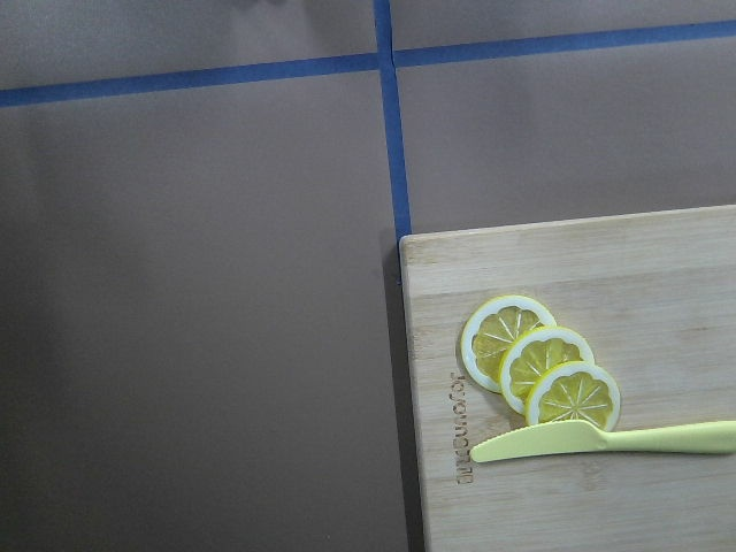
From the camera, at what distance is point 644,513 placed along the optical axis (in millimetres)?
335

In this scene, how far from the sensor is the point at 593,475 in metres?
0.331

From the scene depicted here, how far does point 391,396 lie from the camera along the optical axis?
33.6cm

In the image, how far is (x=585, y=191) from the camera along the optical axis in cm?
33.2

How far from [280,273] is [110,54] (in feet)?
0.535

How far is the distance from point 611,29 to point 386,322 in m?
0.226

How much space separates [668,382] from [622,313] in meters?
0.053

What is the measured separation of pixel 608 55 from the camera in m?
0.327

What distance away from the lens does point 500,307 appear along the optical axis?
317 mm

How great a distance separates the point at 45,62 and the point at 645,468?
440 millimetres

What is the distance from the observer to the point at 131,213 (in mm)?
323

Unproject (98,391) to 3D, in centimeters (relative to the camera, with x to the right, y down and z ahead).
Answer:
(-16.6, 6.9, 32.9)

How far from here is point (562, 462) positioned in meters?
0.329

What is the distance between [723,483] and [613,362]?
4.29 inches

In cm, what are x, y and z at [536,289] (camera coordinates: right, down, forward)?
(10.0, 0.6, 32.0)

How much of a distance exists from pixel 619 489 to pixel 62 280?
366 mm

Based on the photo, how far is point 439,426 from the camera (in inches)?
12.80

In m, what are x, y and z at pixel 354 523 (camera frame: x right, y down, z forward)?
(-0.009, 0.156, 0.340)
